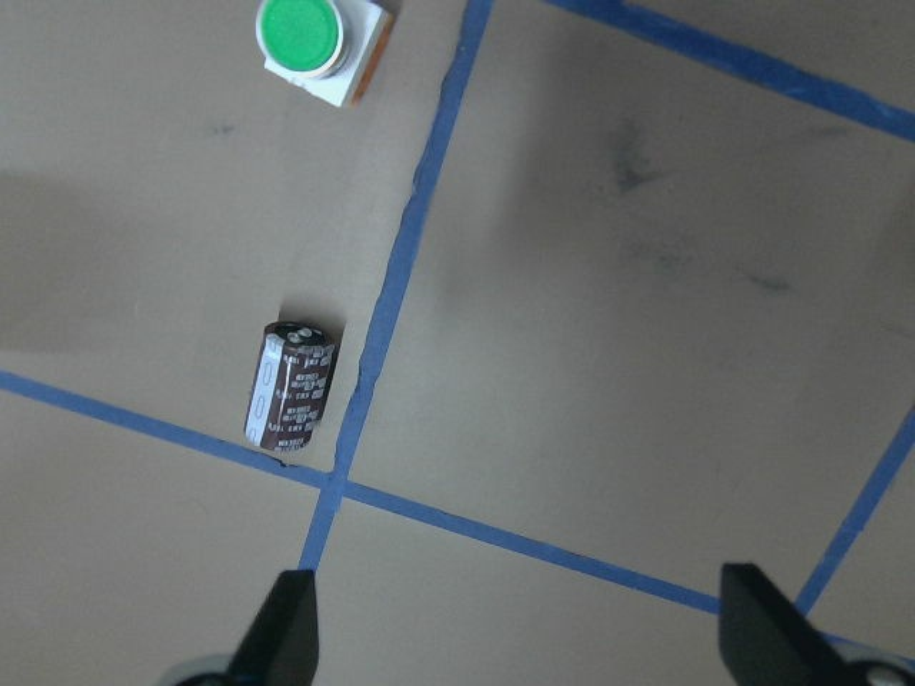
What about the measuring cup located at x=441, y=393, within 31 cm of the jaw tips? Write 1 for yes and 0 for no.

I don't see any measuring cup in this image.

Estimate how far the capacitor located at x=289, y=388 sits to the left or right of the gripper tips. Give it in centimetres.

Left: 8.4 cm

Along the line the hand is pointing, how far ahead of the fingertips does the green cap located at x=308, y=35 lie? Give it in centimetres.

5.5 cm

